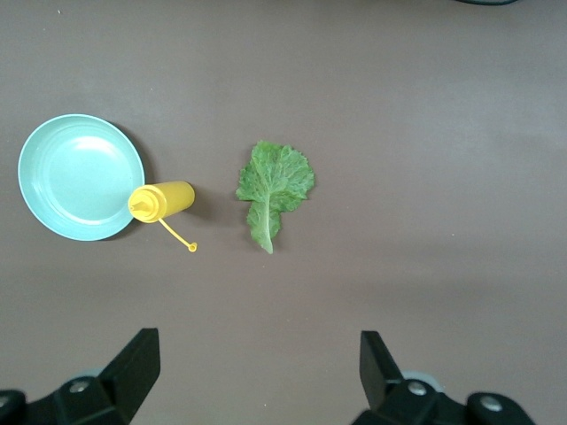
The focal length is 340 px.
(1) Suppose a sheet of paper hides the photo's left half. Would most of the yellow squeeze bottle at [152, 203] be hidden?
Solution: yes
(2) Would a robot be mistaken if it reported that the yellow squeeze bottle at [152, 203] appears right of the leaf in the camera image?
Solution: yes
